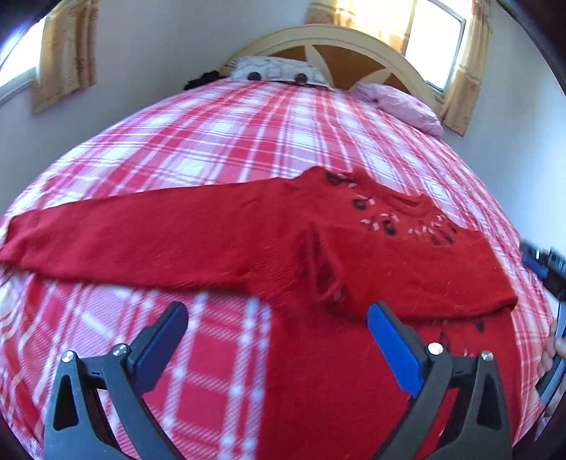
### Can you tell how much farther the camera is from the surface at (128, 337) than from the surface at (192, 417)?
About 2.6 centimeters

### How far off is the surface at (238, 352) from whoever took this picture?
About 13.8 centimeters

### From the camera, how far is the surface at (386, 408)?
About 11.2 centimeters

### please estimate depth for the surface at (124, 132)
About 34.8 centimeters

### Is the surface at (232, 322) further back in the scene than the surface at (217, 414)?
Yes

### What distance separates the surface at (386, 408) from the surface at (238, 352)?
About 12.3 centimeters

